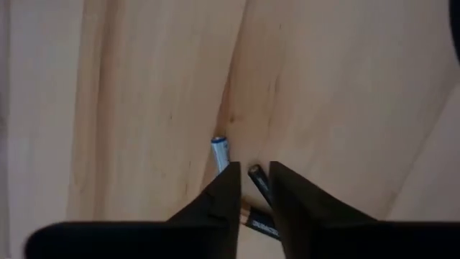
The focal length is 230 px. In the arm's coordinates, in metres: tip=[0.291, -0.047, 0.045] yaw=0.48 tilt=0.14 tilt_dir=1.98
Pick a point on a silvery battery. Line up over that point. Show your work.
Silvery battery: at (219, 143)
Where the gripper would land: (246, 145)
Error right in the image ≈ -0.018 m
Error up in the image ≈ 0.003 m
Image right, in the arm's axes = (cos(yaw), sin(yaw)) = (cos(0.48), sin(0.48)) = (0.887, 0.462)
Image up, in the arm's axes = (-sin(yaw), cos(yaw)) = (-0.462, 0.887)
Move = error right × image right + error up × image up = -0.018 × (0.887, 0.462) + 0.003 × (-0.462, 0.887) = (-0.017, -0.006) m
Target = tip + move = (0.291, -0.047) + (-0.017, -0.006) = (0.274, -0.053) m
Distance to move = √((-0.017)² + (-0.006)²) = 0.018 m
Already lined up (within 0.02 m)? 0.018 < 0.02, so yes
